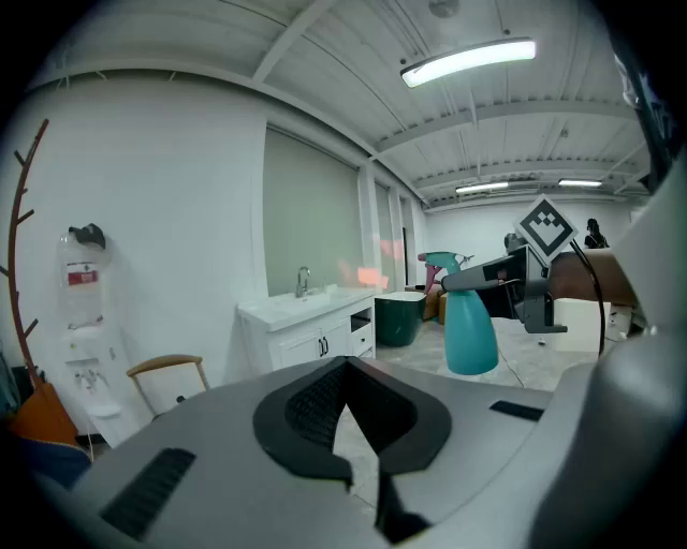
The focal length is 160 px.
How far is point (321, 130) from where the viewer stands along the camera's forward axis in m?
1.54

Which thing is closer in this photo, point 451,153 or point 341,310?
point 341,310

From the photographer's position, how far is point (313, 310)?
906mm

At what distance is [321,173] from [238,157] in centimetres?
105.3

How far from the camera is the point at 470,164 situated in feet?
8.31

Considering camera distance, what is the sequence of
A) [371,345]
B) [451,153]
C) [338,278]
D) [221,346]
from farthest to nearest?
[451,153] > [338,278] > [371,345] > [221,346]

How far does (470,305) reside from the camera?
192 millimetres

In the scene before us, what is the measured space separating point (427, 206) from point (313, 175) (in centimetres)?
427.9

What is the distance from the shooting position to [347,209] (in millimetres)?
2157

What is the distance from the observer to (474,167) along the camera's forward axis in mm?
2618

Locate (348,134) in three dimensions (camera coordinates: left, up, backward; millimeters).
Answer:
(-51, 1793, -1684)

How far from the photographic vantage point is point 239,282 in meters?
1.02

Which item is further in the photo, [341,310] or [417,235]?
[417,235]

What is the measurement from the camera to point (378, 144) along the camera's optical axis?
7.044 feet

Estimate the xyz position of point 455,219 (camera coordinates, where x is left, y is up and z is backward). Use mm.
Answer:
(-3406, 1701, -4249)

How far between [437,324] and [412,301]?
1.29 m

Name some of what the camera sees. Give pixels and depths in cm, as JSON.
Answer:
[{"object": "spray bottle", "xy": [470, 328], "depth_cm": 18.5}]

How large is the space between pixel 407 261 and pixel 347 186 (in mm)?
2432
